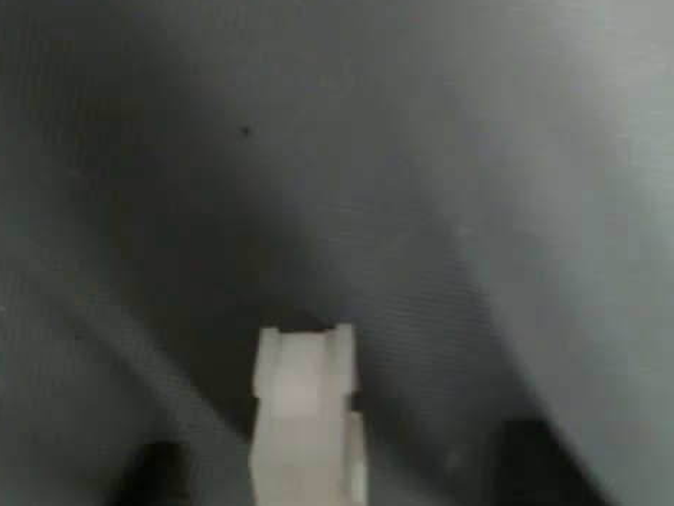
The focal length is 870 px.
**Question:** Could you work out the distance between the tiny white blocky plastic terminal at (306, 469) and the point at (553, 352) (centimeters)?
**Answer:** approximately 3.7 cm

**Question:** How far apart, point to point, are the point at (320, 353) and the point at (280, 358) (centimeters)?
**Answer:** approximately 0.5 cm

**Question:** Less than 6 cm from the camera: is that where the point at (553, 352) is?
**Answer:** no

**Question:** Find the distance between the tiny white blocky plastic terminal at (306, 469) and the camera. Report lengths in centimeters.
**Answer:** approximately 9.7 cm

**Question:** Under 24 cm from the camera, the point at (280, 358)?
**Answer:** yes

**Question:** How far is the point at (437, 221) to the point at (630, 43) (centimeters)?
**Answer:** approximately 2.8 cm

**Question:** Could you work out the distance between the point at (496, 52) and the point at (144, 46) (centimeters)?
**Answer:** approximately 3.8 cm

